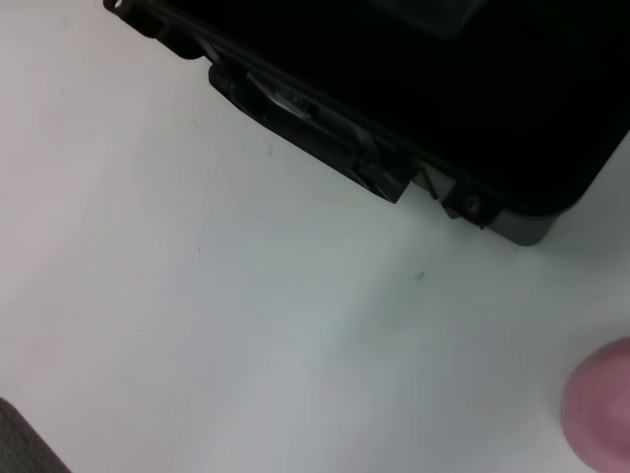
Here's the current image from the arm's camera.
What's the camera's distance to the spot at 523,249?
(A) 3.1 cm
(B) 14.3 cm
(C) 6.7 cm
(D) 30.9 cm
D
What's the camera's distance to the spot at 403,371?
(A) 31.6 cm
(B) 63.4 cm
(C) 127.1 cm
A
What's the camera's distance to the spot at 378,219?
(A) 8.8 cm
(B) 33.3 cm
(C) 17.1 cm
B
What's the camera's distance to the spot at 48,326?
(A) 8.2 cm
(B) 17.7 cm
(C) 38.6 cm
C
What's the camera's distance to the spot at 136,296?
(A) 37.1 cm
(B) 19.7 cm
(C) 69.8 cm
A
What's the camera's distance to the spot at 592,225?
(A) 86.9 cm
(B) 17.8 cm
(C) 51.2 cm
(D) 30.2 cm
D
